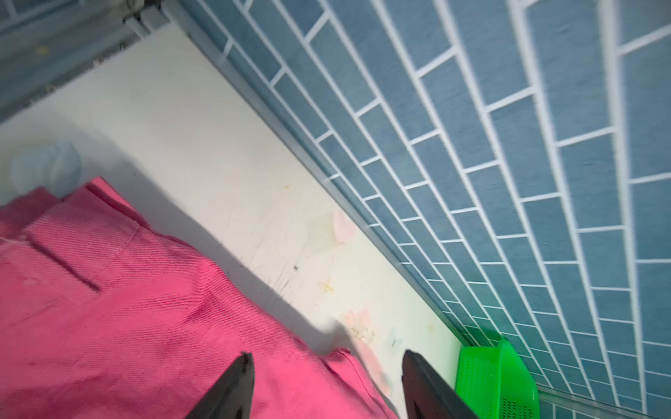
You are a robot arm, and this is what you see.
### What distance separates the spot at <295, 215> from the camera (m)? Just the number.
0.344

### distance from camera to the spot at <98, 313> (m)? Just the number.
0.199

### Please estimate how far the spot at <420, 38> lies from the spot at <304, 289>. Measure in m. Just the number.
0.300

